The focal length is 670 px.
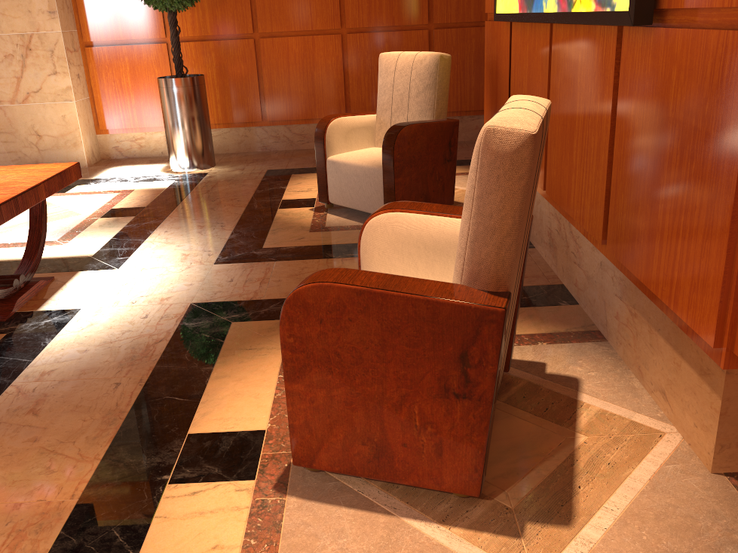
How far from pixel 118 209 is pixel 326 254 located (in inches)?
75.2

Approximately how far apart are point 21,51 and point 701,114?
5.82 meters

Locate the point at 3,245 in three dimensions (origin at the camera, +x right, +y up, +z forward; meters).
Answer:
(-2.19, 0.18, 3.99)

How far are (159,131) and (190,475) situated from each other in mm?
5086

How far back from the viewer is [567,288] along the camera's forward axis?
299cm

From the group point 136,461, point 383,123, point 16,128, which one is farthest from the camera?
point 16,128

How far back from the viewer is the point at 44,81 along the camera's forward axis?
5.83 metres

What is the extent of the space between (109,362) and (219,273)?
3.02 ft

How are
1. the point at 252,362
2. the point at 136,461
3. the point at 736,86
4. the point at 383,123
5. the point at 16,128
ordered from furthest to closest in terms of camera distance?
1. the point at 16,128
2. the point at 383,123
3. the point at 252,362
4. the point at 136,461
5. the point at 736,86

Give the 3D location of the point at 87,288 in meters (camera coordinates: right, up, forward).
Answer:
(-1.38, -0.06, 3.28)

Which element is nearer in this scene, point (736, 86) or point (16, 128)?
point (736, 86)

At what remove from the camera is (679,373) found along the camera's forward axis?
1.95 meters

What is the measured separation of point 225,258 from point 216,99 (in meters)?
3.13

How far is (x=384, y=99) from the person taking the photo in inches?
169

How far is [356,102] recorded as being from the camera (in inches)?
247

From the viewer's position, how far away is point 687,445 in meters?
1.92

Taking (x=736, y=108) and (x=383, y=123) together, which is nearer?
(x=736, y=108)

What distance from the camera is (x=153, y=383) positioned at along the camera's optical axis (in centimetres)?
238

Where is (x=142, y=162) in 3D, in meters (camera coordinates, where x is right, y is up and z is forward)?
(-2.12, 1.07, 6.22)

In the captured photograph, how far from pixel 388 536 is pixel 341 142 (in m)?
3.03

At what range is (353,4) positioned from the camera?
594cm

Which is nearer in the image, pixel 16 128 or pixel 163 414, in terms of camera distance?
pixel 163 414

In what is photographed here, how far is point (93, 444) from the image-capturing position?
206 centimetres
